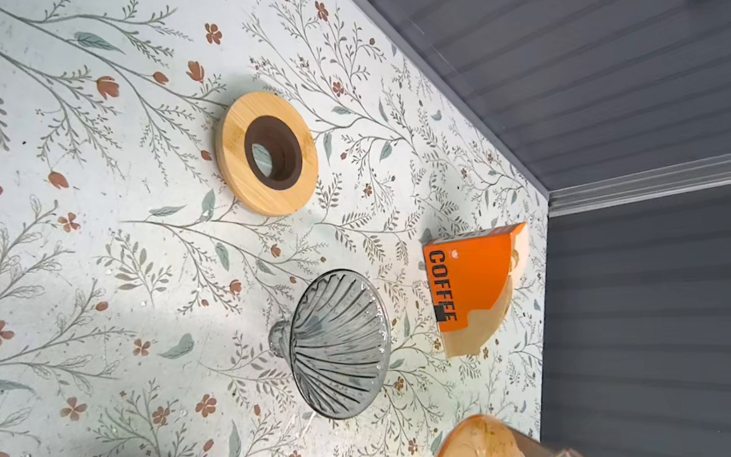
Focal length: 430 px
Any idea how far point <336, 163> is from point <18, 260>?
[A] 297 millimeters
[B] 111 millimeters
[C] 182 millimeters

A

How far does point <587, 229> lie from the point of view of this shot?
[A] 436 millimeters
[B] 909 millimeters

B

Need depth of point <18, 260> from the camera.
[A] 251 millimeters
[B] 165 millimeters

A

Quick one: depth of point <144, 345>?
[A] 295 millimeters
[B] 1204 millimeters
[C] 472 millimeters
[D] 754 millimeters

A

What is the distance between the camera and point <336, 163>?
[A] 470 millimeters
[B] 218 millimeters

A

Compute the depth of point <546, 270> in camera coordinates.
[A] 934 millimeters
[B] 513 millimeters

A

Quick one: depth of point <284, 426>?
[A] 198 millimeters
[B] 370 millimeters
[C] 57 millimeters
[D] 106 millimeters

B

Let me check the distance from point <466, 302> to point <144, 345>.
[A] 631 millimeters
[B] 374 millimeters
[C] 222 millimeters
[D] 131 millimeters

B

